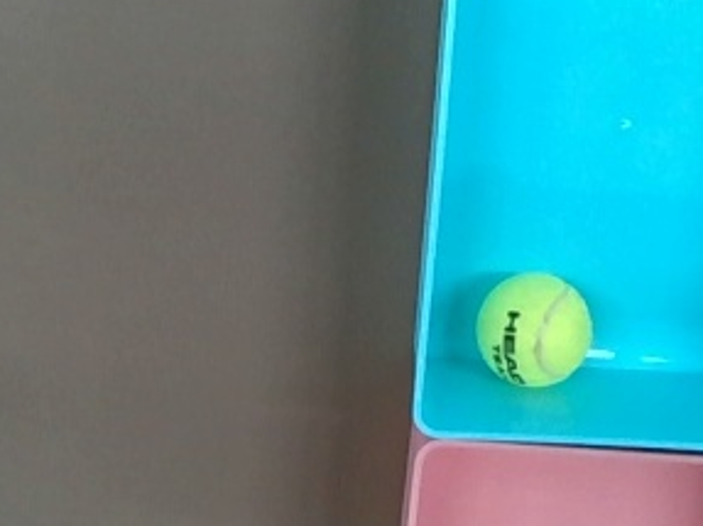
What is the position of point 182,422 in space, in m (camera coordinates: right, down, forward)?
(-0.109, 0.103, 0.605)

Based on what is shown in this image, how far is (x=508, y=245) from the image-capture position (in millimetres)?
588

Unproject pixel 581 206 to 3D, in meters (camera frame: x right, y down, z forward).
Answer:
(0.138, -0.034, 0.583)

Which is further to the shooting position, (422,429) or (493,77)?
(493,77)

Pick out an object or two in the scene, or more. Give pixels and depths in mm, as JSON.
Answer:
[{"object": "blue bin", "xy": [687, 62], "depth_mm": 564}, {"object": "ball", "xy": [532, 326], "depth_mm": 553}]

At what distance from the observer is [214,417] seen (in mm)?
605

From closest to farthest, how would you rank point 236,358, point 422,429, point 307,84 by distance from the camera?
1. point 422,429
2. point 307,84
3. point 236,358

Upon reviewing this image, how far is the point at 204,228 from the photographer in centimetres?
57.5

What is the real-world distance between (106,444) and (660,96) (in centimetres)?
40.4

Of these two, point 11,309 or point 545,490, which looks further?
point 545,490

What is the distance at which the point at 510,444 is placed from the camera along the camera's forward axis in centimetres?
51.1

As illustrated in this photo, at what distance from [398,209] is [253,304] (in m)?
0.107

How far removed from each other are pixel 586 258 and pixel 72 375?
331 mm

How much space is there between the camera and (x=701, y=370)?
0.608m

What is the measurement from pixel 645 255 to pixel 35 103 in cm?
38.0

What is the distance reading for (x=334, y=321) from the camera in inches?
23.31

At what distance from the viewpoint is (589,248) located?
0.589 meters

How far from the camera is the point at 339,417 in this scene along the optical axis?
607 mm
